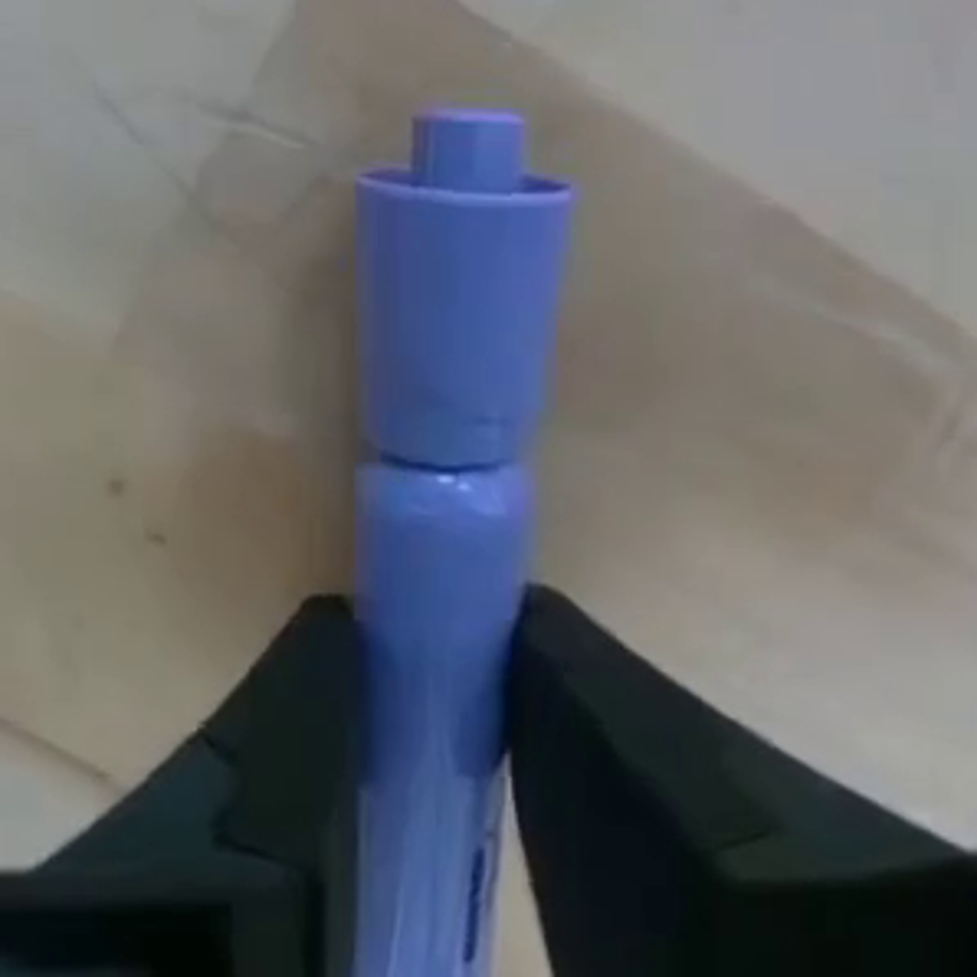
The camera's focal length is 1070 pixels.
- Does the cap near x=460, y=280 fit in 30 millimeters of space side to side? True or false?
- True.
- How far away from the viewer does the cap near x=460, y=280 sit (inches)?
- It's about 3 inches away.
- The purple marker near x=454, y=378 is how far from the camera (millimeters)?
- 89 millimeters or so.
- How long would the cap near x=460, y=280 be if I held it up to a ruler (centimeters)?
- I'd put the cap near x=460, y=280 at 3 centimeters.
